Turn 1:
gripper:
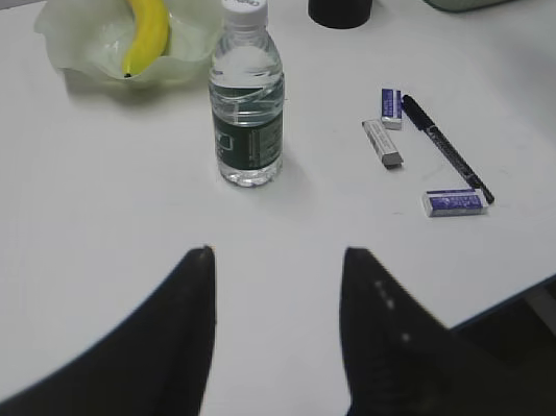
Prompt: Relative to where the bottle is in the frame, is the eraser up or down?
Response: Down.

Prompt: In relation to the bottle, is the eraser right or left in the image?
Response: Right.

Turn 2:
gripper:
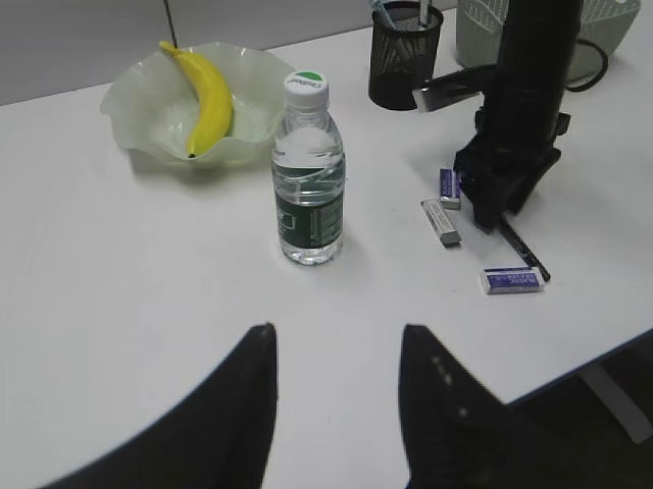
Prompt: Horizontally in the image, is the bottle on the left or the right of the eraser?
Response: Left.

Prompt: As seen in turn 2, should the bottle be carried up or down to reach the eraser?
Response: Down.

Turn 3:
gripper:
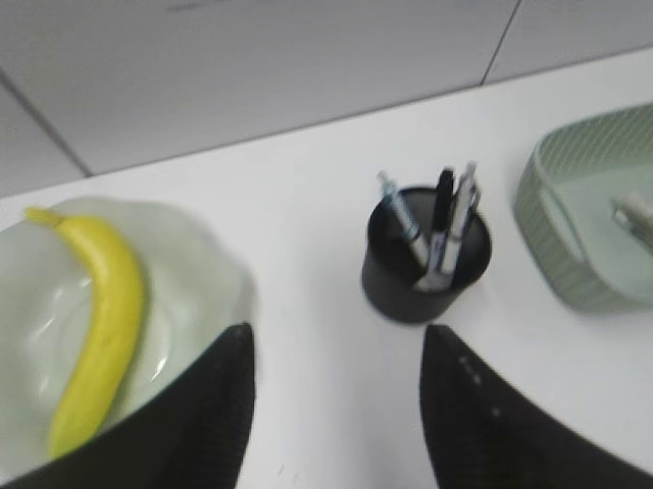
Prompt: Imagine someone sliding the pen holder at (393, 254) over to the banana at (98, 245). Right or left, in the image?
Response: Left.

